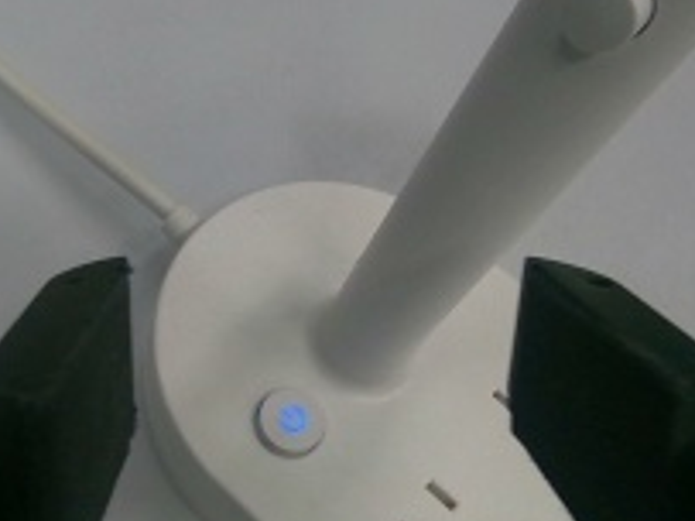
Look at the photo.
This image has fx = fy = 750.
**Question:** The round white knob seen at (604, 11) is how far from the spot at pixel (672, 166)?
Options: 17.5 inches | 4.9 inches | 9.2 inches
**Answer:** 9.2 inches

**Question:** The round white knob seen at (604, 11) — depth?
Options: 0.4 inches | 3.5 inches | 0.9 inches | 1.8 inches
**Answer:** 3.5 inches

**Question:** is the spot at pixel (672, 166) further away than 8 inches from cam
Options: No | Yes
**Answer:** Yes

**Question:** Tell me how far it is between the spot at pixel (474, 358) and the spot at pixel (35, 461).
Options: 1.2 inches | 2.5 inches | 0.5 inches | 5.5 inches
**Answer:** 5.5 inches

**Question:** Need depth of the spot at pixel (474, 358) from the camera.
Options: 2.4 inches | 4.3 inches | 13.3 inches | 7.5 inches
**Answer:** 7.5 inches

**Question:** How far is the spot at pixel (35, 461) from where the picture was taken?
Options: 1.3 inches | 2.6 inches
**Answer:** 2.6 inches

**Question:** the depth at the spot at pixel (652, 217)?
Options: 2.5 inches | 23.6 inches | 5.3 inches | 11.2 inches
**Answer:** 11.2 inches

